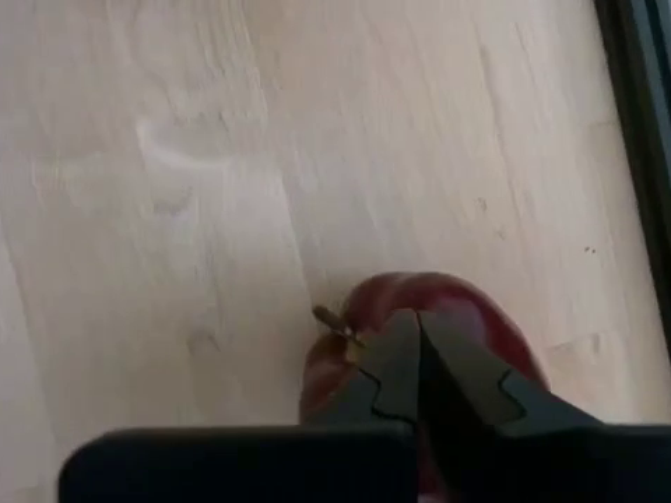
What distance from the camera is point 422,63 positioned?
7.33 inches

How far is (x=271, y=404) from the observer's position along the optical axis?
6.74 inches

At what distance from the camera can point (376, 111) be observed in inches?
7.18

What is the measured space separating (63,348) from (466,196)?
15.9 cm

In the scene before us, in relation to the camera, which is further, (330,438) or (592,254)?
(592,254)

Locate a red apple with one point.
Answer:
(475, 324)

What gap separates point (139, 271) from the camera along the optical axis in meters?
0.166

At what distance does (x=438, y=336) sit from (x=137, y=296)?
0.117 m

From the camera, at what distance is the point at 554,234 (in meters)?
0.193

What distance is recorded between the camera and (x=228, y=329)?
170mm

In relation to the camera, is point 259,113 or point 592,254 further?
point 592,254

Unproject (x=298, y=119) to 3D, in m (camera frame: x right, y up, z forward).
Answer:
(-0.014, 0.051, 0.177)

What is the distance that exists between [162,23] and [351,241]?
10.5 cm

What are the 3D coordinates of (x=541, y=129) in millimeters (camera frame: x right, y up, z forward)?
(91, 54, 194)

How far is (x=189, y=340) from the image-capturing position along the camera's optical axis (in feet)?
0.550

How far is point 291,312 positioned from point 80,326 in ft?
0.234

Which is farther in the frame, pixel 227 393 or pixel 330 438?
pixel 227 393

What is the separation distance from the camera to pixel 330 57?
0.180 metres
